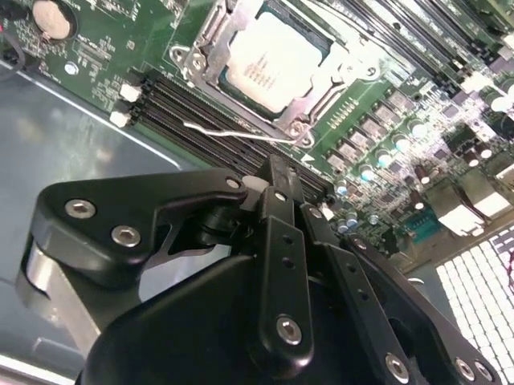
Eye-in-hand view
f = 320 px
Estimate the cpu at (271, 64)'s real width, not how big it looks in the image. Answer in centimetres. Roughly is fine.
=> 5
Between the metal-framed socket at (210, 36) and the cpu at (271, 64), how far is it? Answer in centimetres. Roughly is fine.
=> 4
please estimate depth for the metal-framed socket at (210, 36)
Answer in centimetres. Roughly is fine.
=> 17
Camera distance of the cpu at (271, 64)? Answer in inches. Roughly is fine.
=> 7
